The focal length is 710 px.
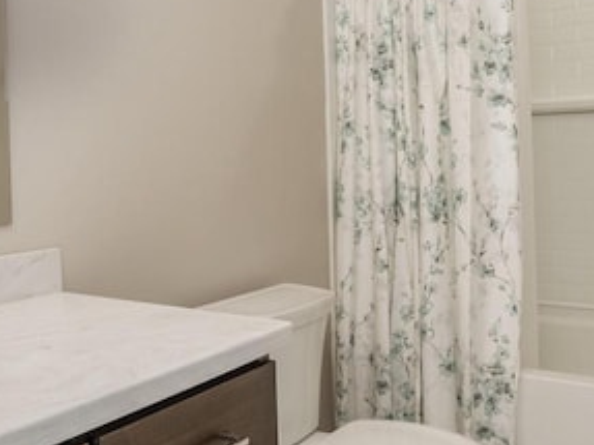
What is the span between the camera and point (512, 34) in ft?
6.83

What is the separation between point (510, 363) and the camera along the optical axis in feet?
7.08

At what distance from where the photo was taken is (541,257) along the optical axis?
303 cm

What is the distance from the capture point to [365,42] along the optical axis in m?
2.31

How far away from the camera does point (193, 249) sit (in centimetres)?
192

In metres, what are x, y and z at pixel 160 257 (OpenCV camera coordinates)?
(-0.35, 0.09, 1.81)

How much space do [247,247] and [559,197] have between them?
1.46m

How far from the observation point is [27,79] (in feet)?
4.71

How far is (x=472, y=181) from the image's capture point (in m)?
2.16

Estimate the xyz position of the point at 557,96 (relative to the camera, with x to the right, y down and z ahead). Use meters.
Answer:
(1.02, -0.51, 2.94)

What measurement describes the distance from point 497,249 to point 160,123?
3.40 feet

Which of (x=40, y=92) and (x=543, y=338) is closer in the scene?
(x=40, y=92)

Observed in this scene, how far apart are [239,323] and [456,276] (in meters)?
1.21

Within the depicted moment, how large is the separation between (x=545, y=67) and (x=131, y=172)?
1.95m

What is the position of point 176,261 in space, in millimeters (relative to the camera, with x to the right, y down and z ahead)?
(-318, 102, 1860)

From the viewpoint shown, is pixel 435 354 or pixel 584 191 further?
pixel 584 191

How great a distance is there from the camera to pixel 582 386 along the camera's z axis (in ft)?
7.03

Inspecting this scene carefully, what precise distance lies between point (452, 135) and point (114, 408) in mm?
1572

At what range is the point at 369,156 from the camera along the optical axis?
234cm

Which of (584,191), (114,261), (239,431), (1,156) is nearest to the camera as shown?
(239,431)

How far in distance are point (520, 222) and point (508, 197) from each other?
0.26ft

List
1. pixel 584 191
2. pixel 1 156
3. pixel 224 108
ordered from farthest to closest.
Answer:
pixel 584 191
pixel 224 108
pixel 1 156
